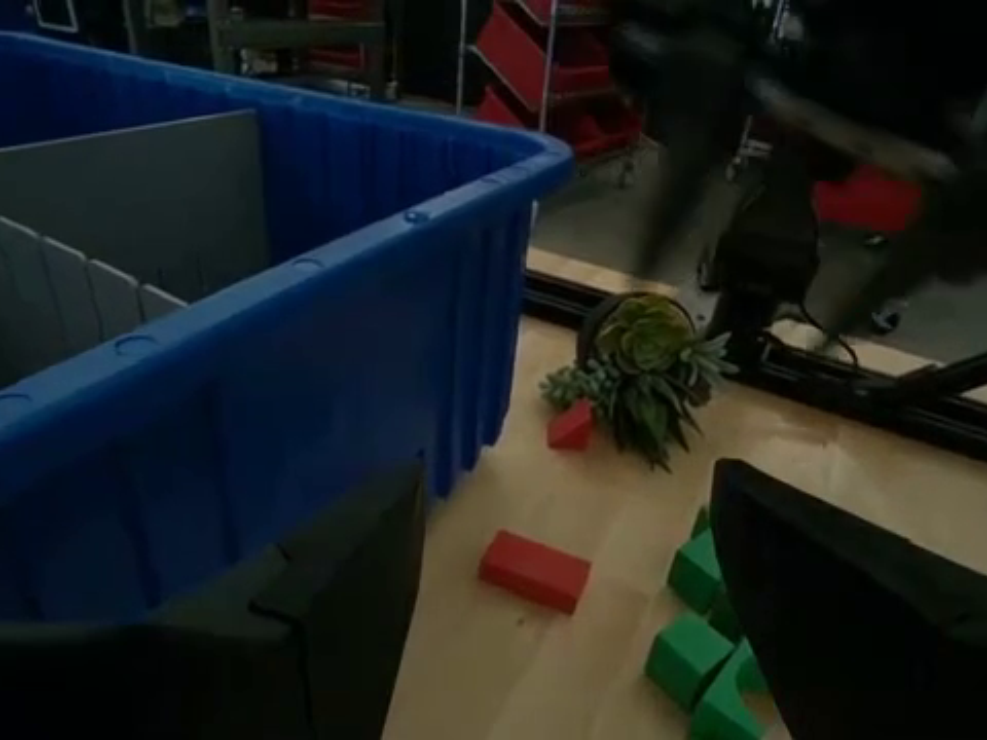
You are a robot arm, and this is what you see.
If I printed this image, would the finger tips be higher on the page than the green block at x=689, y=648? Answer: yes
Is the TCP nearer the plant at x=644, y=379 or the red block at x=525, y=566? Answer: red block
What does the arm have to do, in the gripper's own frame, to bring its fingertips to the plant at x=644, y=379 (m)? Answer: right: 0.089; down: 0.123; forward: 0.388
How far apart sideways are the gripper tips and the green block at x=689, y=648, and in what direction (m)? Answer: right: 0.078
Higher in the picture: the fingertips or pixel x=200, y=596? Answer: the fingertips
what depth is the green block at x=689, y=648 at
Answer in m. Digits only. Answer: 0.335
